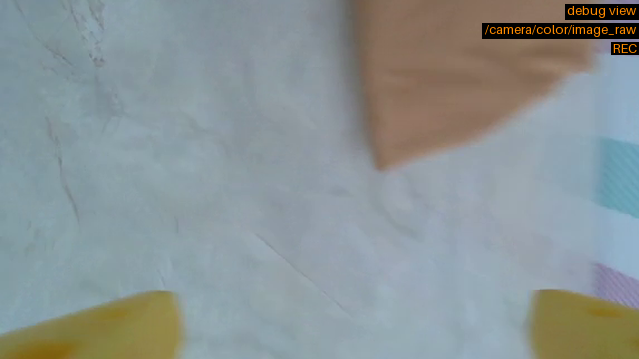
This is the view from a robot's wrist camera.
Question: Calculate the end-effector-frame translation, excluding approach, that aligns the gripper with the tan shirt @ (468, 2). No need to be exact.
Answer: Right: 66 mm, then up: 39 mm.

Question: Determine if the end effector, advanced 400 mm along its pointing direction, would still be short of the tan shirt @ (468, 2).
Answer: No.

